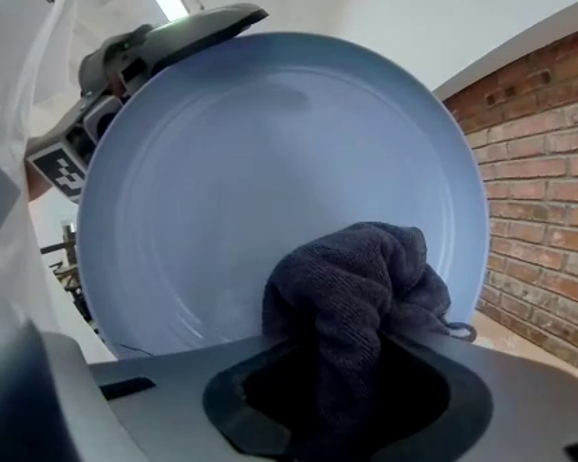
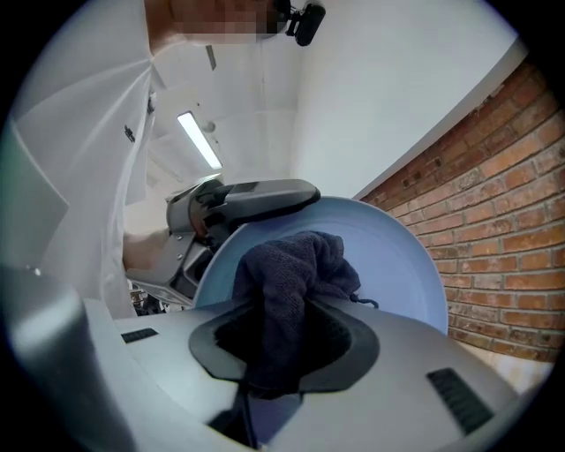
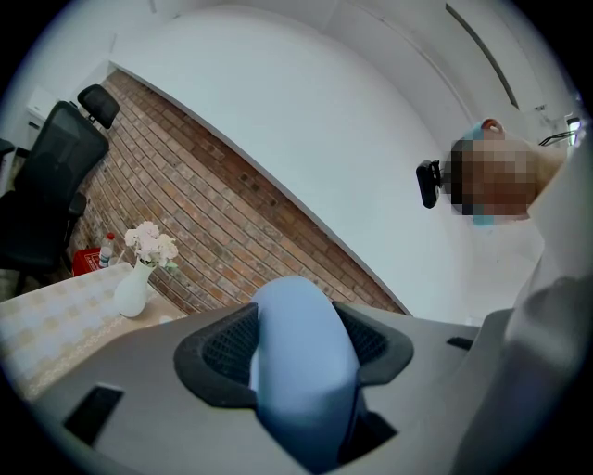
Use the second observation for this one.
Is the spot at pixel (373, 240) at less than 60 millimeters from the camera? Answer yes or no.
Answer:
No.
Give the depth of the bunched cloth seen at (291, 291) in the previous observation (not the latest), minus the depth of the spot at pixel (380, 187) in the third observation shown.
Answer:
-595 millimeters.
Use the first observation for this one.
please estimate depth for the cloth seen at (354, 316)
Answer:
83 millimeters.
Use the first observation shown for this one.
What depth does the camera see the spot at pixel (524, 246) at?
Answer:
334 millimeters.
